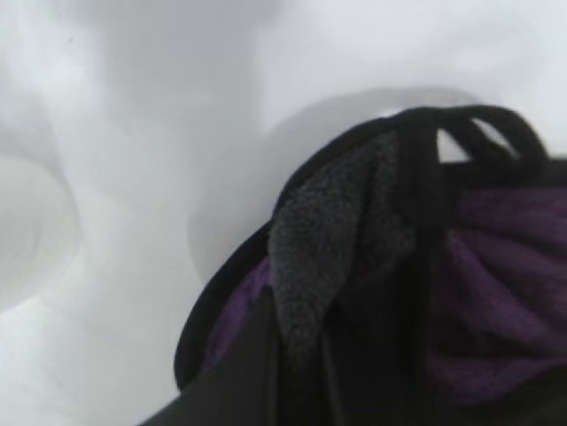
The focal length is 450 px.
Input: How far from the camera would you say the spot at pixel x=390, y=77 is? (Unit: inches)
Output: 5.5 in
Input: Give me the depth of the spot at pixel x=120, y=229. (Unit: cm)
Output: 16.0 cm
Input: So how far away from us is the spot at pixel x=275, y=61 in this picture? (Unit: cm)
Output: 14.5 cm
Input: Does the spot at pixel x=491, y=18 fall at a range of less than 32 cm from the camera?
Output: yes
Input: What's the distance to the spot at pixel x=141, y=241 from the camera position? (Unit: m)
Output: 0.158 m
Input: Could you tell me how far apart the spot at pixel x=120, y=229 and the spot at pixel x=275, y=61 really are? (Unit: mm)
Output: 78 mm
